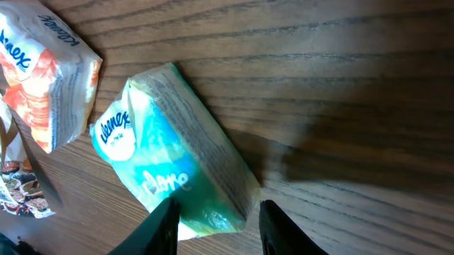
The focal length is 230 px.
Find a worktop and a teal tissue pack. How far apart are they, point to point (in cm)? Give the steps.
Worktop: pixel (340, 85), depth ≈ 7.7 cm
Teal tissue pack: pixel (171, 151), depth ≈ 8.3 cm
Gap across the image ≈ 6.3 cm
Depth gap = 8.3 - 7.7 = 0.6 cm
Straight-line distance = sqrt(gap across the image^2 + depth gap^2) = sqrt(6.3^2 + 0.6^2) = 6.3 cm
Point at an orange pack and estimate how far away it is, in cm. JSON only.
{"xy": [50, 78], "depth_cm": 10.9}
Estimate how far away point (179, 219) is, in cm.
9.8
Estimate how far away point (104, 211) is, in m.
0.216
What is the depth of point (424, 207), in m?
0.081
